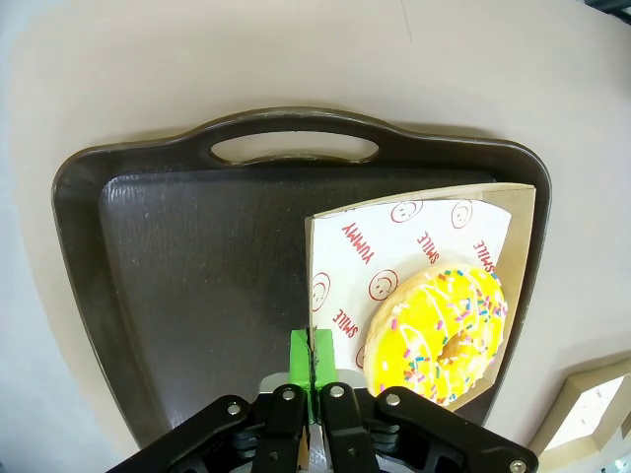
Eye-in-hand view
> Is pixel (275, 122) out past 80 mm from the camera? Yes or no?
Yes
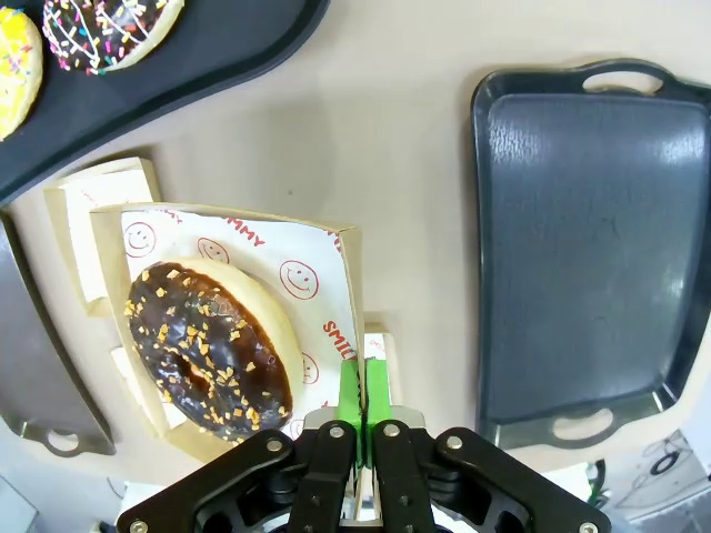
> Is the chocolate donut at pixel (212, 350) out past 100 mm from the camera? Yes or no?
Yes
